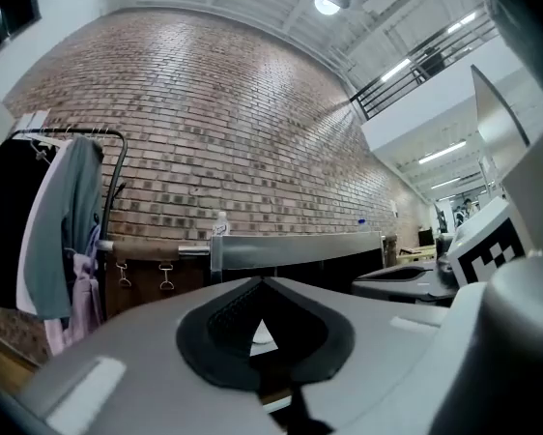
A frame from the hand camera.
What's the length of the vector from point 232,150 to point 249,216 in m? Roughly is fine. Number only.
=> 0.5
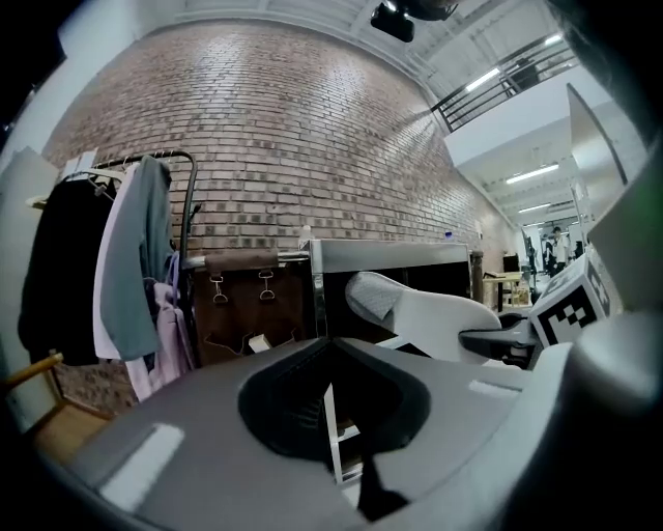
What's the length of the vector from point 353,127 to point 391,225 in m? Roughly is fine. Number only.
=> 0.9
